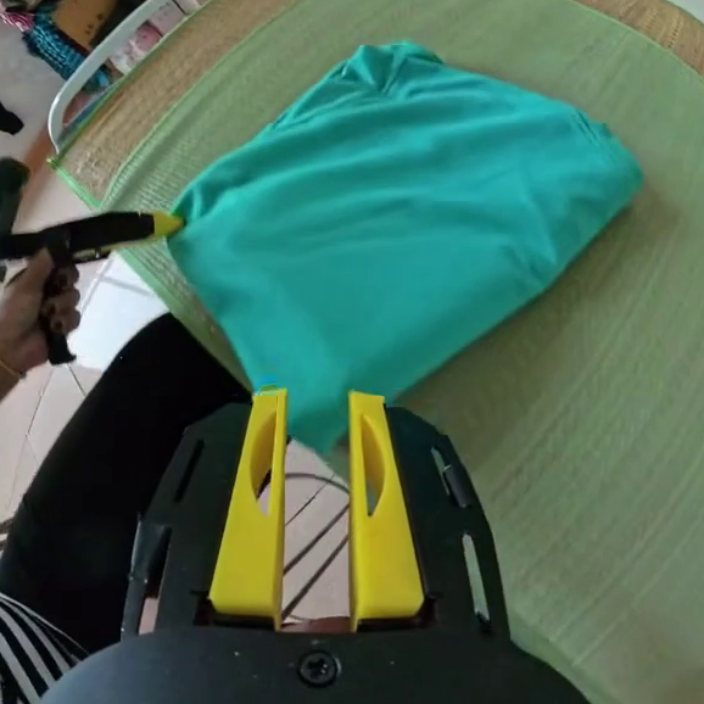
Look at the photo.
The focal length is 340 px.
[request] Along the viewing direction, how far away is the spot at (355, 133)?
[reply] around 12.2 in
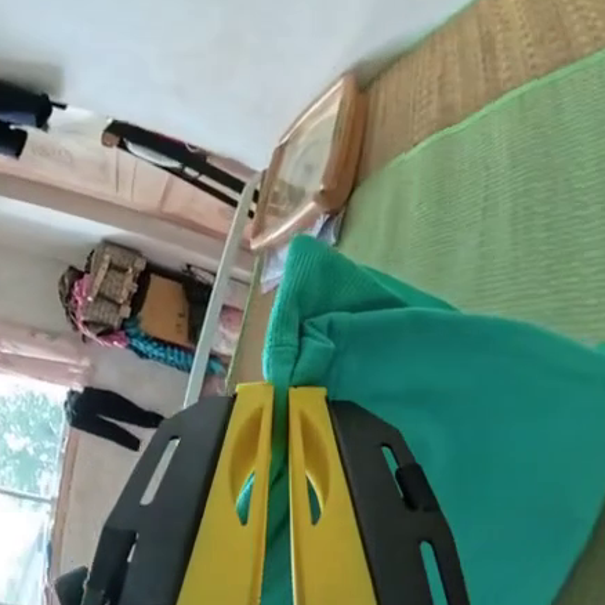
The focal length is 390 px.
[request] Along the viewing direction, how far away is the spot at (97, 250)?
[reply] around 91.9 in
